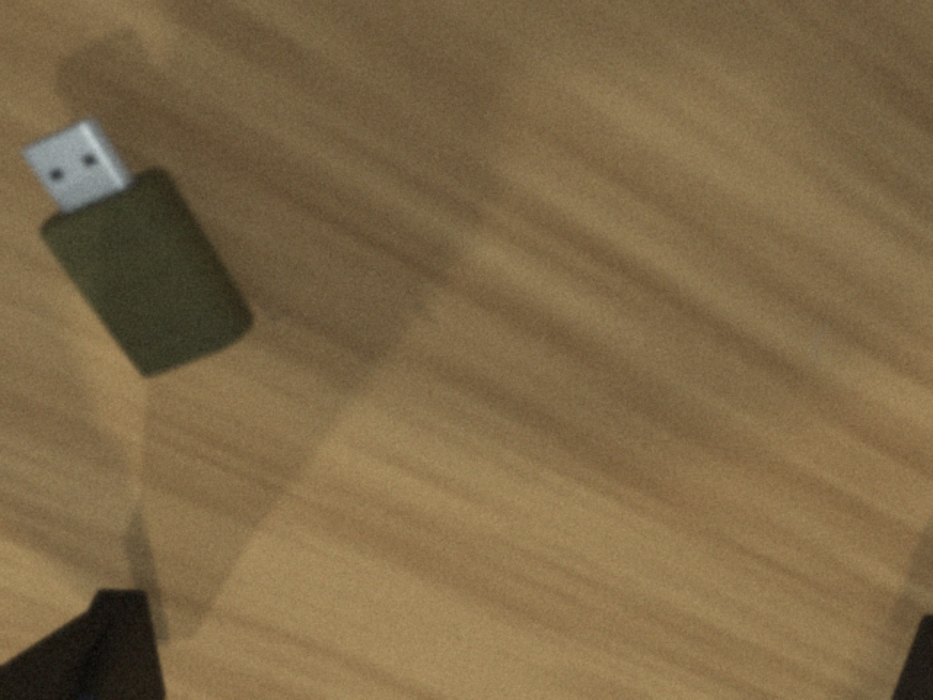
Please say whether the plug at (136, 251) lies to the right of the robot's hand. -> No.
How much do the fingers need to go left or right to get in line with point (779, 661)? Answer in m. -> 0.037 m right.
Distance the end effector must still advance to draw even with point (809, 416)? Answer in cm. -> 0.6 cm.
